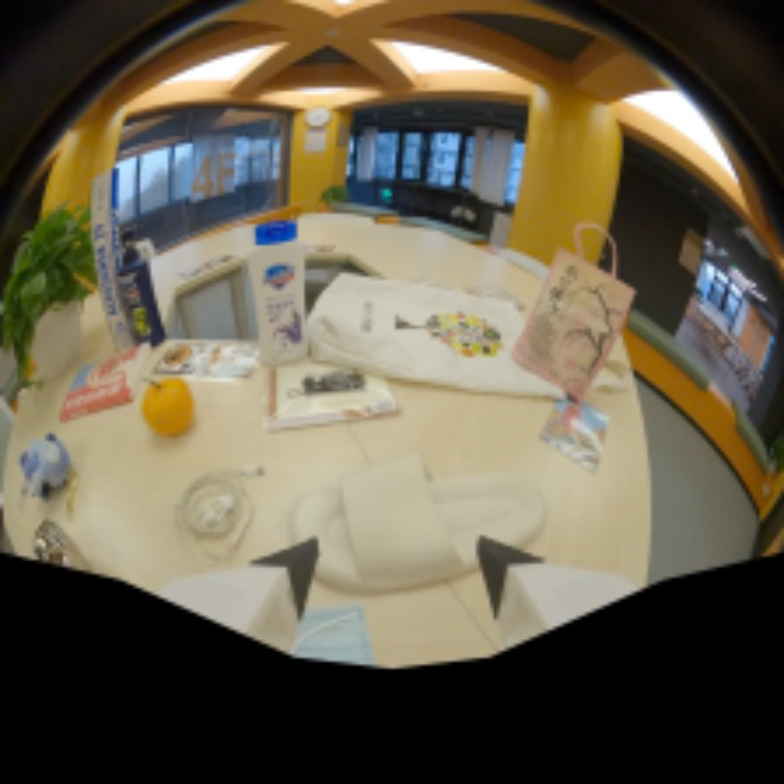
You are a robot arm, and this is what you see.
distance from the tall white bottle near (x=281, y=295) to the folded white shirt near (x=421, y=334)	24.5 cm
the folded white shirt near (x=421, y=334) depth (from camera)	51.2 cm
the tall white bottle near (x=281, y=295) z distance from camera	36.2 cm
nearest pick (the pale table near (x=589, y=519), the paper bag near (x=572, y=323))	the pale table
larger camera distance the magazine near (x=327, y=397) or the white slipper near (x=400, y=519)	the magazine
